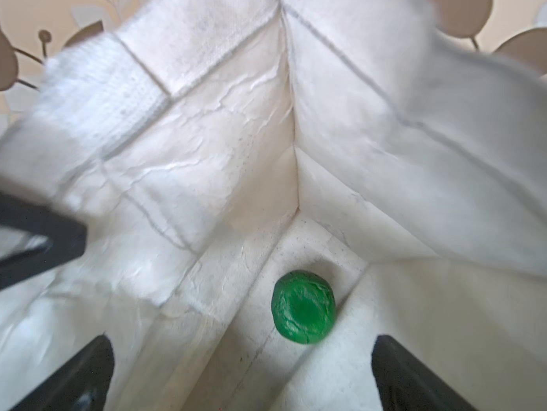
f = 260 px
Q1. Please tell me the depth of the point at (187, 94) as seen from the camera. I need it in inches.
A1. 4.6 in

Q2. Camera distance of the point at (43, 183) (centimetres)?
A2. 9.8 cm

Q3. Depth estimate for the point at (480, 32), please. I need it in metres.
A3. 0.390 m

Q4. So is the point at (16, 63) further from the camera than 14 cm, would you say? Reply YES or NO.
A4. YES

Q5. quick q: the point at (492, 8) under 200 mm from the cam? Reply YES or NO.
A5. NO

